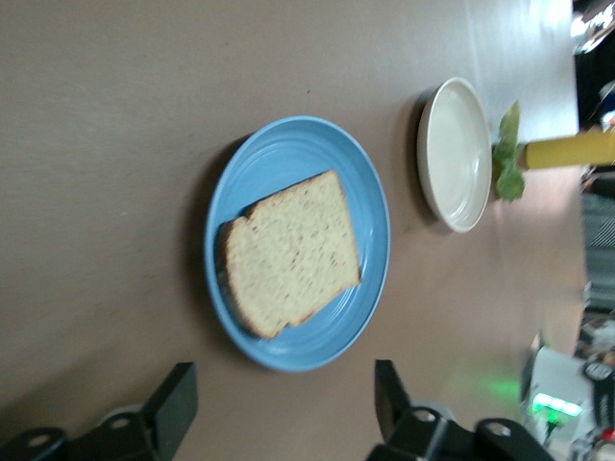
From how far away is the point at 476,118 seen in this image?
0.539 metres

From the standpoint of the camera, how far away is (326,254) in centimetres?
32.0

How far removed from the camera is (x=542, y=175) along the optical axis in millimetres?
905

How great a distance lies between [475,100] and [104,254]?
1.672 feet

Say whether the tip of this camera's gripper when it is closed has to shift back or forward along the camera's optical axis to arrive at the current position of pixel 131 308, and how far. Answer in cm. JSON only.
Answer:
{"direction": "forward", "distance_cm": 5.8}

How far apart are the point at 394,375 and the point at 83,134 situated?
7.90 inches

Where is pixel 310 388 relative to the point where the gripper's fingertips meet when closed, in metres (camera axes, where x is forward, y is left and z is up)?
(0.171, -0.010, -0.077)

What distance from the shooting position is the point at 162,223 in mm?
236

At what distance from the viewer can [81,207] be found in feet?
0.666

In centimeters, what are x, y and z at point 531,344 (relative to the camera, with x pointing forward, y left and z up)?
(85.1, -51.0, -25.4)

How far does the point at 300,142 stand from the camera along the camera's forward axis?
0.304m

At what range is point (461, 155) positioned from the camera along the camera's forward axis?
53.8cm

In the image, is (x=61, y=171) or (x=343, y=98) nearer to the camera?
(x=61, y=171)

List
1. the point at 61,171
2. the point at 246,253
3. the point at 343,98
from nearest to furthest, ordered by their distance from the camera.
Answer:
1. the point at 61,171
2. the point at 246,253
3. the point at 343,98

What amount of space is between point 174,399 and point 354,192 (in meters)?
0.262

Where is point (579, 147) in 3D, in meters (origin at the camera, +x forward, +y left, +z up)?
(0.715, -0.522, 0.169)

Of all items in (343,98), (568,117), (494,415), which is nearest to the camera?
(343,98)

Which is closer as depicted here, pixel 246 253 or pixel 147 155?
pixel 147 155

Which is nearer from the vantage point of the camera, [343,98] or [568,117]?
[343,98]

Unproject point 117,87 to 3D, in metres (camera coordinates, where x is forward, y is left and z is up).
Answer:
(0.215, 0.113, 0.085)

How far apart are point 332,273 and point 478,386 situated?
0.448m

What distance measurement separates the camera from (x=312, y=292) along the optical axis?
0.308 metres

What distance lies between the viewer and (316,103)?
0.333 metres

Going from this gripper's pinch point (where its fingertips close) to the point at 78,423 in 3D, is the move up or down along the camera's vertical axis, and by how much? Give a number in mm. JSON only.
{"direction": "down", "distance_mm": 42}

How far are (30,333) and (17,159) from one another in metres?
0.088

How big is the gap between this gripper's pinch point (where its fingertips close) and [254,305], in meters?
0.105
